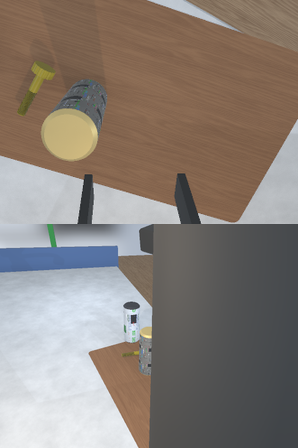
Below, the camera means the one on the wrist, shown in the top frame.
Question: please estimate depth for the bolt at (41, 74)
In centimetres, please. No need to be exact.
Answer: 32 cm

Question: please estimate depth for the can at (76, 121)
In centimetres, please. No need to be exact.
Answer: 24 cm

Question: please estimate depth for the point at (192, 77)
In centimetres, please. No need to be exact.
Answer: 37 cm

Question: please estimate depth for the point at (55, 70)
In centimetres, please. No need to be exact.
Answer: 35 cm

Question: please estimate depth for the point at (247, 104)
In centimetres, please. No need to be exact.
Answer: 39 cm

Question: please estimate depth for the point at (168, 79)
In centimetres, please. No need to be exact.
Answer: 37 cm

